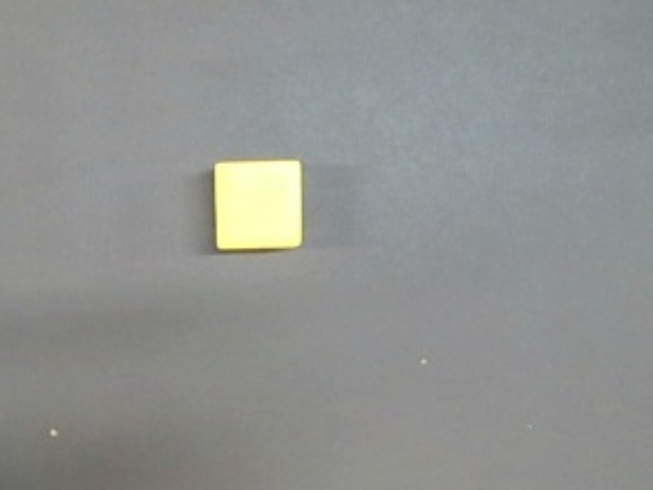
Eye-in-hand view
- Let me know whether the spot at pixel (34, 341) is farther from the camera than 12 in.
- Yes.
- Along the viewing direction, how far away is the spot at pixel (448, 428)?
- Around 22 in.
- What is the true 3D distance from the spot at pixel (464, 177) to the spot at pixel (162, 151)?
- Around 7 in.
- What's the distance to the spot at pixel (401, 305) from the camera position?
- Around 22 in.
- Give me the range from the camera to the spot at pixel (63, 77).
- Around 21 in.
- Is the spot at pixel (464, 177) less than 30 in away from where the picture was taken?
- Yes.
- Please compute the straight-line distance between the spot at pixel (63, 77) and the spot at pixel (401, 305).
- Around 10 in.
